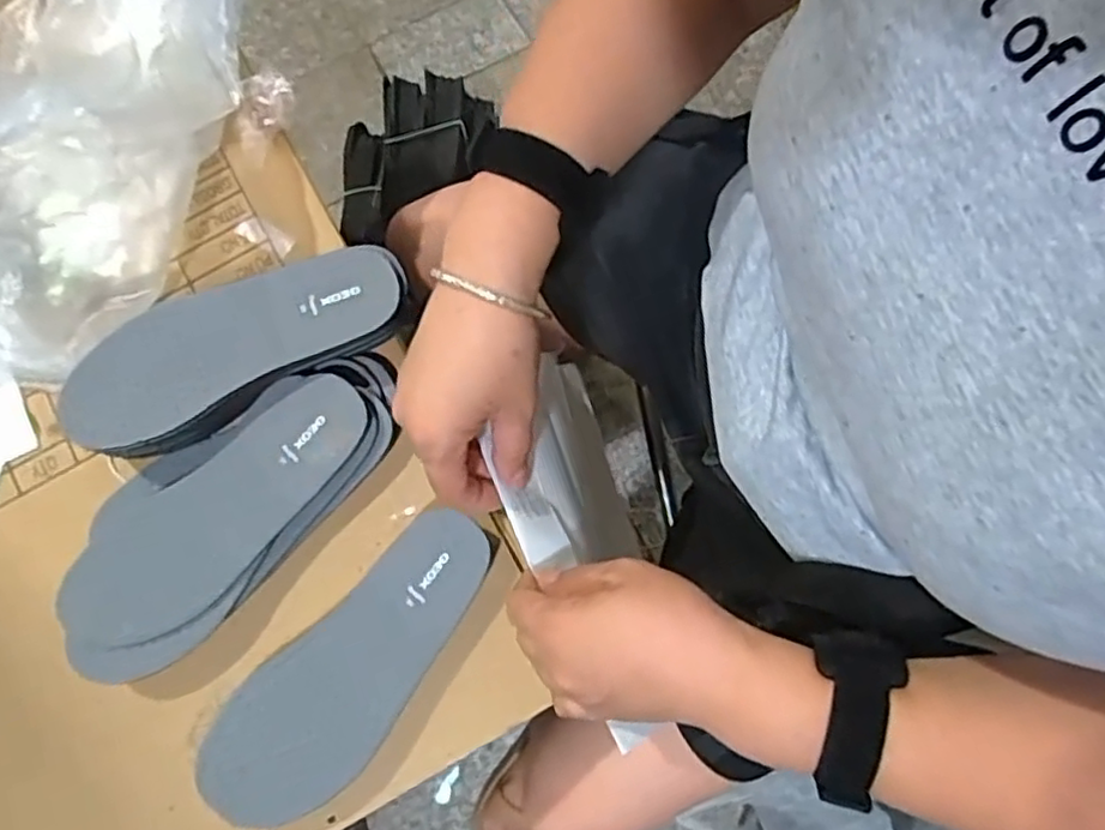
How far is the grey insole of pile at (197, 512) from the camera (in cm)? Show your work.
Endpoints: (84, 638), (352, 387)
Real span ≈ 21.0 cm
Span in pixels = √((352 - 84)² + (638 - 387)²) = 367 px
Focal length ≈ 750 px
Distance from the camera = focal length · real span / span in pixels = 750 · 21.0 / 367 = 42.9 cm
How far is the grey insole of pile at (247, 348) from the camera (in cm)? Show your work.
Endpoints: (64, 432), (394, 258)
Real span ≈ 21.3 cm
Span in pixels = √((394 - 64)² + (432 - 258)²) = 373 px
Distance from the camera = focal length · real span / span in pixels = 750 · 21.3 / 373 = 42.8 cm
